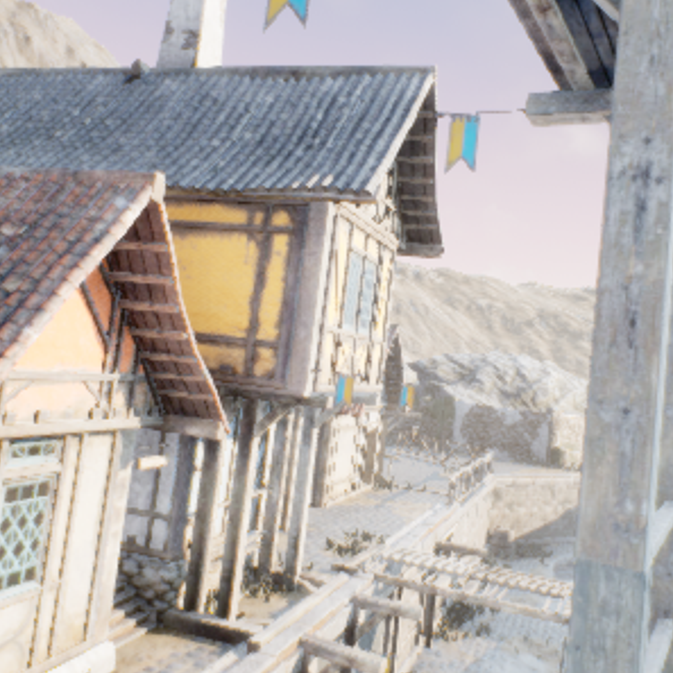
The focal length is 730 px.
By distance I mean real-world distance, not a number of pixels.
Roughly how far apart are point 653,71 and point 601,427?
1429 millimetres

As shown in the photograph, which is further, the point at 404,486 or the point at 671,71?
the point at 404,486

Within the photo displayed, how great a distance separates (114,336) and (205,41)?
26.9 ft

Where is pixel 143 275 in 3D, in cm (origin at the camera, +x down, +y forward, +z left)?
(-78, 913, 235)

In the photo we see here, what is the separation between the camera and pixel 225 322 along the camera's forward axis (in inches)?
459

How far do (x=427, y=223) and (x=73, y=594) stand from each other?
9235mm

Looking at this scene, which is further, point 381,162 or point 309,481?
point 309,481

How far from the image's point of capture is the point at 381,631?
16.8 metres

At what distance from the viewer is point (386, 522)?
2173 cm

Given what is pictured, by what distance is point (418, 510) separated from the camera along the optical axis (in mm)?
23949

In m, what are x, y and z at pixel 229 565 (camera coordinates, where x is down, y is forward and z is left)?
(3.63, 12.04, 1.66)

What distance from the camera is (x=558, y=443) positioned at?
135 ft

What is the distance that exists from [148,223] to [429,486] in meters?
22.8

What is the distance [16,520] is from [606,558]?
24.9ft

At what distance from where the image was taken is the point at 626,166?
278cm

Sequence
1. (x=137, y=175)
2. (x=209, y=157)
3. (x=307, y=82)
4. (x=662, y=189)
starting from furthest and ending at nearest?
(x=307, y=82), (x=209, y=157), (x=137, y=175), (x=662, y=189)

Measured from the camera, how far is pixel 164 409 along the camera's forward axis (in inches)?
423

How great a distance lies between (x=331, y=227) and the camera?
11.5 metres

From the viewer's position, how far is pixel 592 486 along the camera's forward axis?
2757mm

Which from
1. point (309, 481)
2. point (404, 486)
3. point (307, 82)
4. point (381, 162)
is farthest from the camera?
point (404, 486)

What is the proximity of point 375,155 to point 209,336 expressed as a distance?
390 centimetres

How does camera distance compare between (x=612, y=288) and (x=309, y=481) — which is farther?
(x=309, y=481)

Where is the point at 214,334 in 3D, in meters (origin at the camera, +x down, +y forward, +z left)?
(-0.07, 11.71, 1.90)
